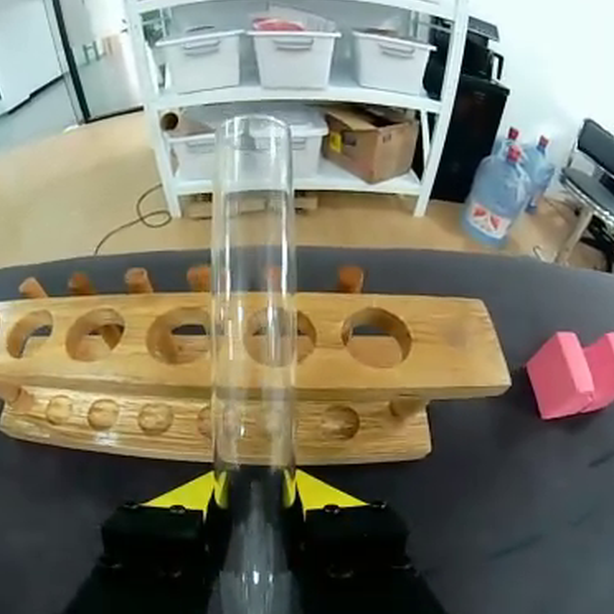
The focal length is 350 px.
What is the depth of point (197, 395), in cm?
10.1
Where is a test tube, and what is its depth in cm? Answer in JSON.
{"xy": [251, 243], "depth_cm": 9.1}
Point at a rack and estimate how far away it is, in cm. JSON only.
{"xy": [332, 179], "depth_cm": 133.4}
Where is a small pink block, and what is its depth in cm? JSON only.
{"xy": [563, 385], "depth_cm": 14.8}
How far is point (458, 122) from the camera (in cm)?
114.1
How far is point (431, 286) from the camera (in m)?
0.224
